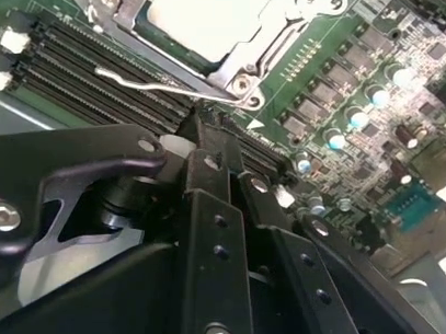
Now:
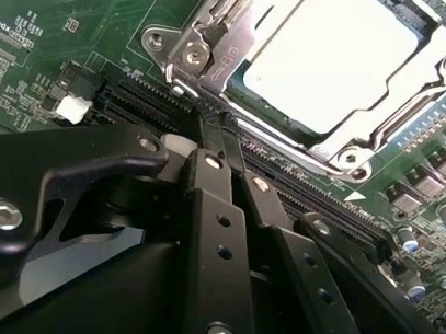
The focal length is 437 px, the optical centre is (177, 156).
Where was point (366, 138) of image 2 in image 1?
[254, 68]
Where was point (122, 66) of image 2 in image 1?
[55, 12]
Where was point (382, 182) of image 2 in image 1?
[275, 110]
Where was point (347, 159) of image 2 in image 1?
[240, 86]
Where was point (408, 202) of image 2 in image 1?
[294, 124]
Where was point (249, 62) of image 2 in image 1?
[150, 2]
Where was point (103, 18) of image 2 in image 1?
out of view
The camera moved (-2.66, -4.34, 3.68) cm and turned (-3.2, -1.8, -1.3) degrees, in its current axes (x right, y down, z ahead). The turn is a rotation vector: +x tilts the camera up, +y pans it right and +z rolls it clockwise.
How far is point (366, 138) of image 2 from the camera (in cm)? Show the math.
Same point in image 1: (254, 68)
Lens distortion: small
Corrected for the turn = (254, 68) rotated by (3.2, 1.8, 1.3) degrees = (272, 44)
Disparity in x = 272 − 366 = -94 px
Pixels from centre = 272 − 177 = 95 px
Depth = (focal length × move right − pixels from centre × move ahead) / disparity = (437 × (-2.66) − 95 × 3.68) / (-94) = (-1162.42 − 349.6) / (-94) = -1512.02 / (-94) = 16.1 cm
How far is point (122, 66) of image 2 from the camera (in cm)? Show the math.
Same point in image 1: (55, 12)
Lens distortion: small
Corrected for the turn = (55, 12) rotated by (3.2, 1.8, 1.3) degrees = (71, -17)
Disparity in y = -17 − 66 = -83 px
Pixels from centre = -17 − 156 = -173 px
Depth = (focal length × move down − pixels from centre × move ahead) / disparity = (437 × (-4.34) − (-173) × 3.68) / (-83) = (-1896.58 − (-636.64)) / (-83) = -1259.94 / (-83) = 15.2 cm
